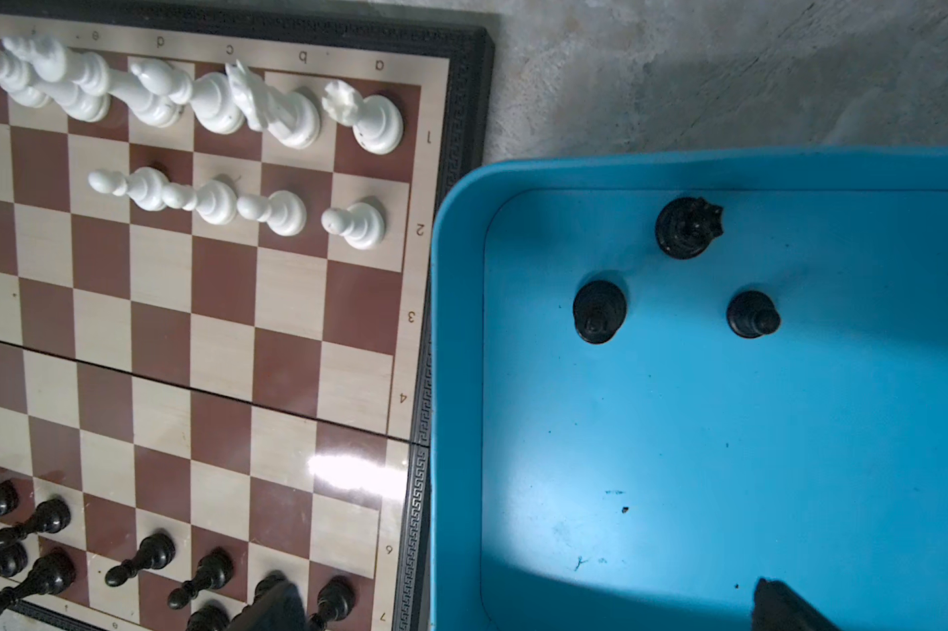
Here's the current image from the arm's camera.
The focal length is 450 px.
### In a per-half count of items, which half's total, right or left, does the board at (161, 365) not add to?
right

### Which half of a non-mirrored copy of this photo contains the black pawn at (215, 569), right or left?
left

